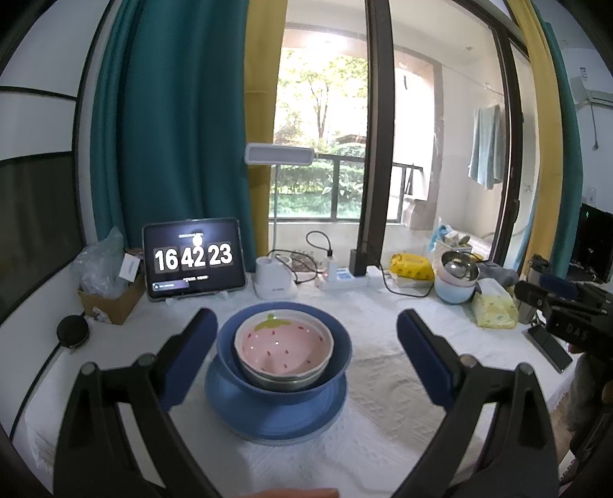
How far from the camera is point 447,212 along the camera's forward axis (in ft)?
7.50

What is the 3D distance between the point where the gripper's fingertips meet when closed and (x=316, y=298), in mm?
440

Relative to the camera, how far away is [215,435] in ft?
0.69

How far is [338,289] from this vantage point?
604 mm

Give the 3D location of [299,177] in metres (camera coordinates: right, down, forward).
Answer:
(-0.048, -0.644, 2.114)

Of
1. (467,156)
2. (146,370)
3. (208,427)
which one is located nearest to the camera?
(146,370)

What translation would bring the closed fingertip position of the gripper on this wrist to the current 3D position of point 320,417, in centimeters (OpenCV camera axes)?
(2.1, 18.1, 11.1)

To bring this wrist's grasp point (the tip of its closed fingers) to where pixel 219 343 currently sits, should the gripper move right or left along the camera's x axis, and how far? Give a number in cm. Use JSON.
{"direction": "left", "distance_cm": 10.2}

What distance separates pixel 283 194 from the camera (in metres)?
2.15

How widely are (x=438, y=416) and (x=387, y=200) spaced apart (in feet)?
2.10

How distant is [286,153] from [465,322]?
57.0cm

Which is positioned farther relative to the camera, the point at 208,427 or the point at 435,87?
the point at 435,87

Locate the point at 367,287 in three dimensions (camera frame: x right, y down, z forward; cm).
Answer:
(17.2, 10.8, 61.7)

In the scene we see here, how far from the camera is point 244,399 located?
0.27m

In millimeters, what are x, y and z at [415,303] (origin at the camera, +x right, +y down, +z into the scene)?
(282, 142, 539)

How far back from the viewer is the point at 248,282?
597 mm

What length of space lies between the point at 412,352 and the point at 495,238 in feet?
4.31

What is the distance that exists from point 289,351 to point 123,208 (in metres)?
0.58

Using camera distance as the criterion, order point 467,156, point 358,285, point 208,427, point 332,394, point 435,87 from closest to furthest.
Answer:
point 208,427
point 332,394
point 358,285
point 435,87
point 467,156

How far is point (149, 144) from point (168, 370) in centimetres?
57.3

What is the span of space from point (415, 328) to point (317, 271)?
0.54 metres

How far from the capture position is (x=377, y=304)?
53.8 cm

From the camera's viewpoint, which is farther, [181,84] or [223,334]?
[181,84]

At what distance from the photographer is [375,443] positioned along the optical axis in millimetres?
215

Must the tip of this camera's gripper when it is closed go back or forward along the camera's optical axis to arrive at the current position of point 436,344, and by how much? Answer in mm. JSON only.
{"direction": "back", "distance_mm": 49}

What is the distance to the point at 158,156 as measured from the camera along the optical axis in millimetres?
455

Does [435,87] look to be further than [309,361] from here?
Yes
